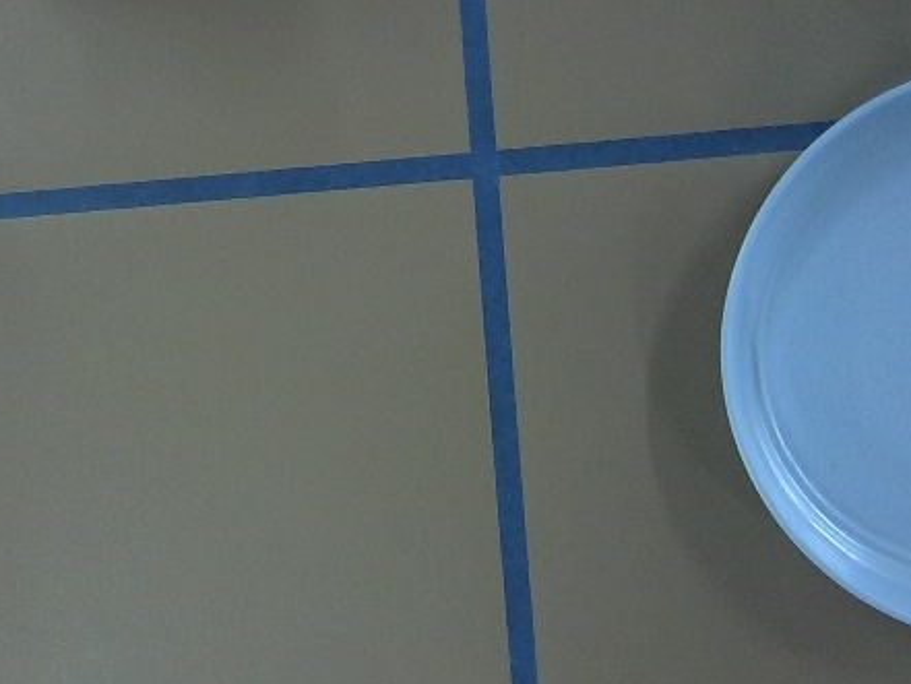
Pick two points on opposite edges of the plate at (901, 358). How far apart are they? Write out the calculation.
Physical size ≈ 17.8 cm
Edge pixels: (872, 100), (872, 606)
Apparent size = 606 - 100 = 506 px
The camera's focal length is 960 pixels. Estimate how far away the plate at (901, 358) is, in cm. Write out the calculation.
Distance from the camera = focal length * physical size / apparent size = 960 * 17.8 / 506 = 33.8 cm
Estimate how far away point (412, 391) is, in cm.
36.8
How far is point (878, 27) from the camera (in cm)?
35.4
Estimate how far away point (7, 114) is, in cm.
38.0
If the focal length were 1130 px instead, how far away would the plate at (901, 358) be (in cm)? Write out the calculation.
Distance from the camera = focal length * physical size / apparent size = 1130 * 17.8 / 506 = 39.8 cm
